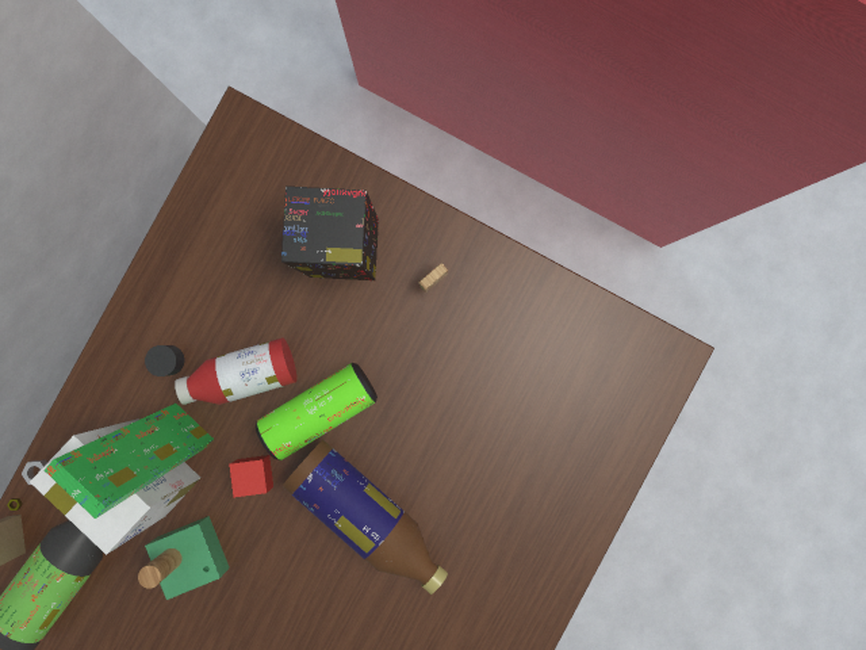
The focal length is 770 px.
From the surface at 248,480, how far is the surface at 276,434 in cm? 6.5 centimeters
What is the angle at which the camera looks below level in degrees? 89 deg
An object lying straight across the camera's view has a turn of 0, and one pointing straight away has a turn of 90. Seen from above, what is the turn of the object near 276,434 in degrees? 31 deg
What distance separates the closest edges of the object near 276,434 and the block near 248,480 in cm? 1.1 centimeters
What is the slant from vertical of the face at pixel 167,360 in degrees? 89 deg
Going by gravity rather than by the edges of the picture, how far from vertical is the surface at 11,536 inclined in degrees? 0 deg
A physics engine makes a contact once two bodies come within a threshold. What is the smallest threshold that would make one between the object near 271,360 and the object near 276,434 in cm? 1.4 centimeters
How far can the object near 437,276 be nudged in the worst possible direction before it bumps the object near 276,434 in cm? 11.4 centimeters
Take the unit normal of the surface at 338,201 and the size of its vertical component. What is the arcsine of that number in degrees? 90 deg
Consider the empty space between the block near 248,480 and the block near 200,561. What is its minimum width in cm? 4.8 centimeters
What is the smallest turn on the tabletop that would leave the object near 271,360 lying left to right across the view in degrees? 16 deg
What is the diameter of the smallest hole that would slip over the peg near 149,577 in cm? 2.3 centimeters
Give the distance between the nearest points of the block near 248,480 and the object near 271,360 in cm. 6.7 centimeters
